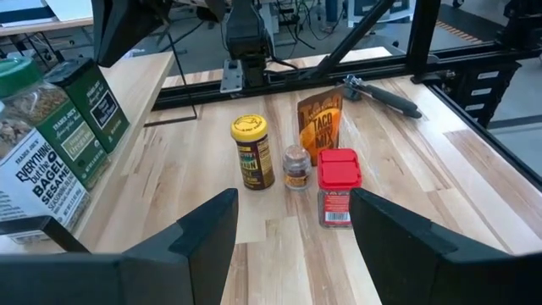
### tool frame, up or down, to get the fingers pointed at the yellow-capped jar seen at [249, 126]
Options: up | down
down

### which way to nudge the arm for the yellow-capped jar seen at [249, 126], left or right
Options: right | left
left

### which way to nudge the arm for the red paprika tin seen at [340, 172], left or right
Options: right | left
right

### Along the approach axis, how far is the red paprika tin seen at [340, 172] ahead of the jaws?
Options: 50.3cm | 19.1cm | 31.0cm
19.1cm

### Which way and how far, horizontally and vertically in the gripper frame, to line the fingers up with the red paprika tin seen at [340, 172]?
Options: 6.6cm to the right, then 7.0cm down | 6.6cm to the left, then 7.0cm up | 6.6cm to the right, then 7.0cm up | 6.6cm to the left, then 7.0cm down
6.6cm to the right, then 7.0cm down

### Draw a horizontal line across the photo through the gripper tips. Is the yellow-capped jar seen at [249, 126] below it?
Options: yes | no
no

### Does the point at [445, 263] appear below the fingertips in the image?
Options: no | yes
yes

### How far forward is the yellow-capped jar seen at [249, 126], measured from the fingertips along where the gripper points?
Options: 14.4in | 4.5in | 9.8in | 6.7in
9.8in

